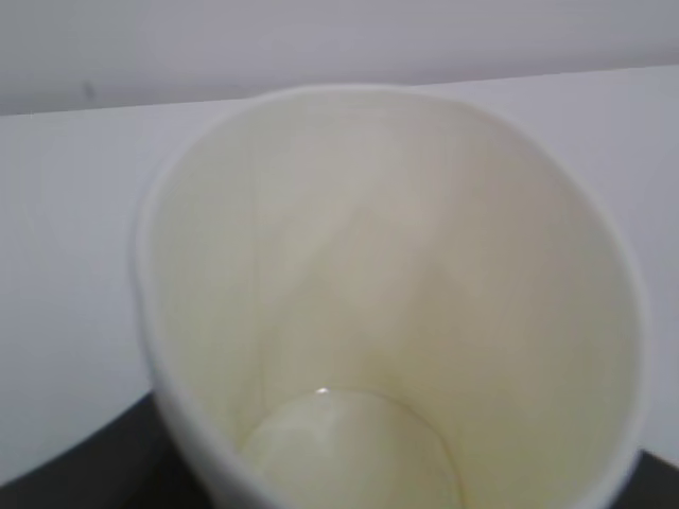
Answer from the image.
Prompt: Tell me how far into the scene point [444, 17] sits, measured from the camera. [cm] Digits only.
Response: 31.8

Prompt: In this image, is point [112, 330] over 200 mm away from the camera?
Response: Nope

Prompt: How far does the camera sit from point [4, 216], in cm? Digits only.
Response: 20.9

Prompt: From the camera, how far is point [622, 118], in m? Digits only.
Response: 0.306

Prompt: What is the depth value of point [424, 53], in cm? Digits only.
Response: 33.3

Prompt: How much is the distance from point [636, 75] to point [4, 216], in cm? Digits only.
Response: 37.7

